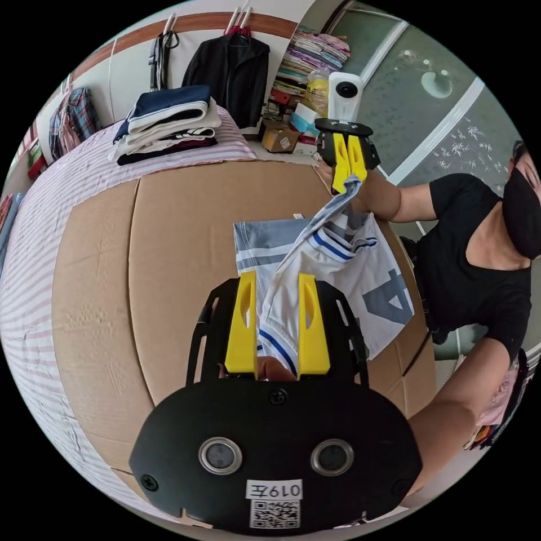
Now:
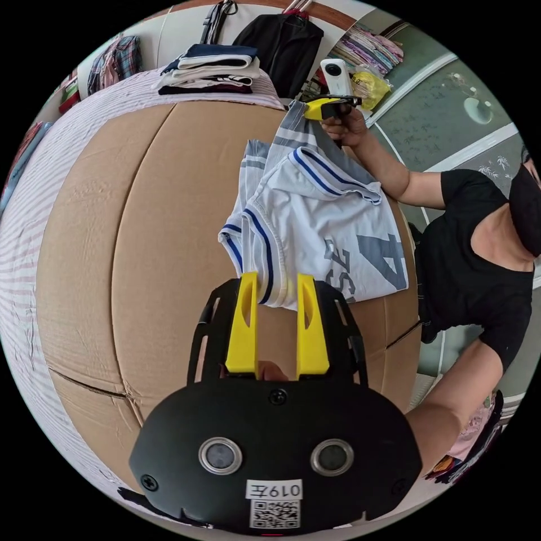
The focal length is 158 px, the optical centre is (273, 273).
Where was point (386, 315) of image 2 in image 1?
[399, 352]
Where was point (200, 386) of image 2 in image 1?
on the gripper
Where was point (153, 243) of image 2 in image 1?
[178, 371]
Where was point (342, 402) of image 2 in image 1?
on the gripper
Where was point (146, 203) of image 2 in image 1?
[153, 330]
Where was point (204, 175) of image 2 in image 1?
[200, 285]
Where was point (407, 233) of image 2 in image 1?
[405, 255]
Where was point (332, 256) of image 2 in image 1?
hidden
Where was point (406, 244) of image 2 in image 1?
[406, 269]
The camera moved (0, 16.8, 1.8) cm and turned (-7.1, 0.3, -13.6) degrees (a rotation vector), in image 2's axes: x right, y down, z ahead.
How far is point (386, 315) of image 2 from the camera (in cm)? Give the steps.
In image 1: (399, 352)
Lens distortion: too large to triangulate
Estimated depth ~ 39.5 cm
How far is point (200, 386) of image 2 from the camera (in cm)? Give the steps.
In image 1: it moves with the camera, so can't triangulate
Estimated depth ~ 4.9 cm
